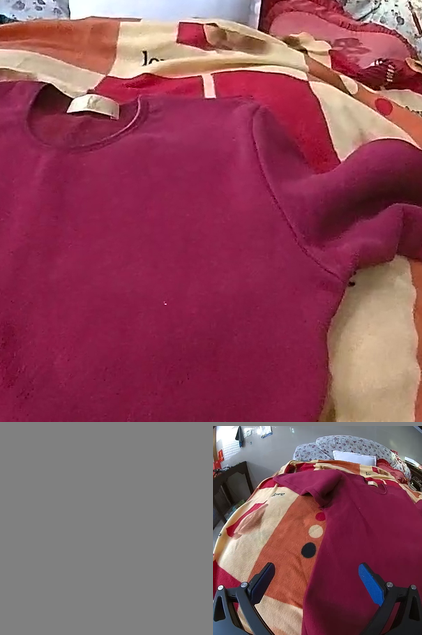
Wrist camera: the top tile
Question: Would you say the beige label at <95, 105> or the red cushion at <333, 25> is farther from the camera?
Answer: The red cushion is further.

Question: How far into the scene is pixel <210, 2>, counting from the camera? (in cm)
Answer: Estimated at 81.1 cm.

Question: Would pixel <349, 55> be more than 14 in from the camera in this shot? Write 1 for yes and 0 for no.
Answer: 1

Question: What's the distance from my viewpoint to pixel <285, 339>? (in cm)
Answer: Maybe 21.2 cm.

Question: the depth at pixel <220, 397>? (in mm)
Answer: Pixel <220, 397> sits about 188 mm away.

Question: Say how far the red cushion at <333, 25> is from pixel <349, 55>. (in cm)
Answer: They're about 10.2 cm apart.

